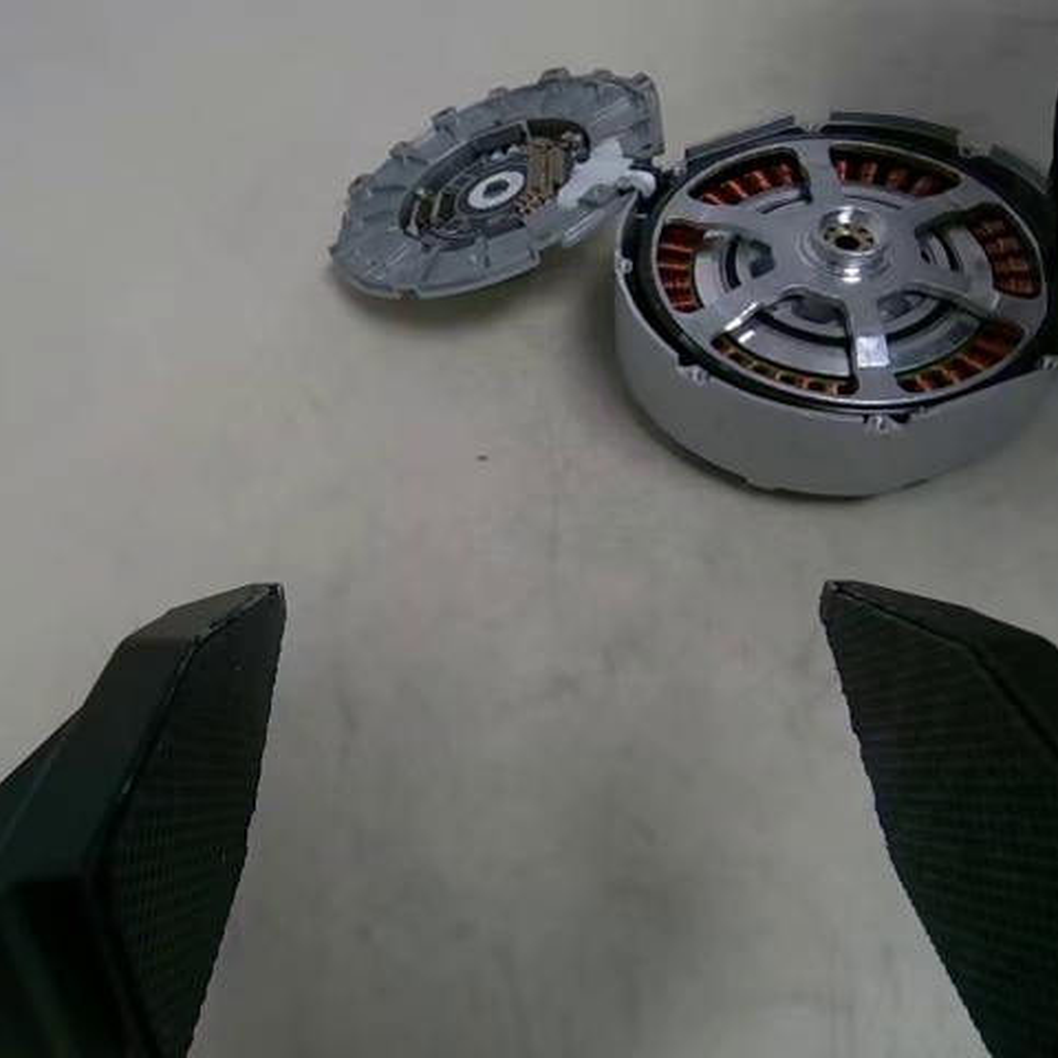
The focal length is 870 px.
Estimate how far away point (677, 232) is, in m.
0.19
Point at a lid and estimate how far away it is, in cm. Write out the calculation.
Position in the image: (516, 175)
Endpoints: (331, 252), (659, 121)
Size in the image = √((659 - 331)² + (252 - 121)²) = 353 px
Physical size ≈ 8.6 cm
Depth = focal length · physical size / size in the image = 870 · 8.6 / 353 = 21.2 cm
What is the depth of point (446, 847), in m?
0.15
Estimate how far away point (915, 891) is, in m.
0.08
